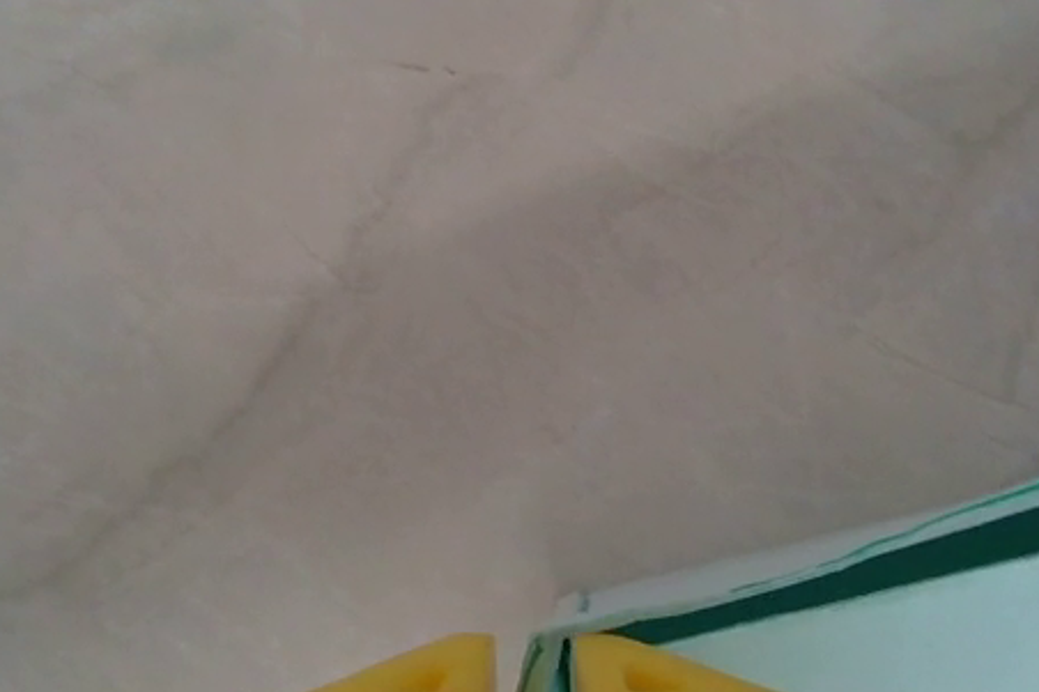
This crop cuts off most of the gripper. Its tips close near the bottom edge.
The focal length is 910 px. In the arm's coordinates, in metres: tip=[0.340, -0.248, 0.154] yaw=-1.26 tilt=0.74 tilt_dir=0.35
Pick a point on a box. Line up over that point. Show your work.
Box: pixel (980, 640)
Spot straight below the gripper: (551, 640)
Gap right in the picture ~ 0.058 m
Gap up in the picture ~ 0.003 m
Picture right, in the arm's axes = (cos(yaw), sin(yaw)) = (cos(-1.26), sin(-1.26)) = (0.306, -0.952)
Picture up, in the arm's axes = (-sin(yaw), cos(yaw)) = (0.952, 0.306)
Move = gap right * picture right + gap up * picture up = 0.058 * (0.306, -0.952) + 0.003 * (0.952, 0.306) = (0.021, -0.054) m
Goal = tip + move = (0.340, -0.248) + (0.021, -0.054) = (0.361, -0.302) m
Distance to move = sqrt(0.021**2 + (-0.054)**2) = 0.058 m
Already lined up (within 0.02 m)? 0.058 >= 0.02, so no
